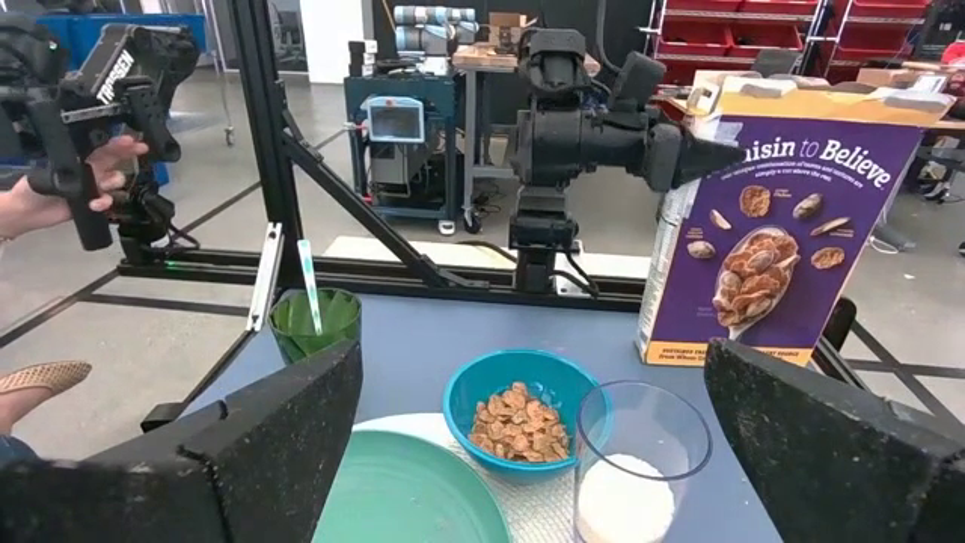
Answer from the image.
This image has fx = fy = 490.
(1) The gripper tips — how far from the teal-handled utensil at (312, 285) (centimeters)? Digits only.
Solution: 42.4
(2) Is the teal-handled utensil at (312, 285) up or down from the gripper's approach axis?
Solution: down
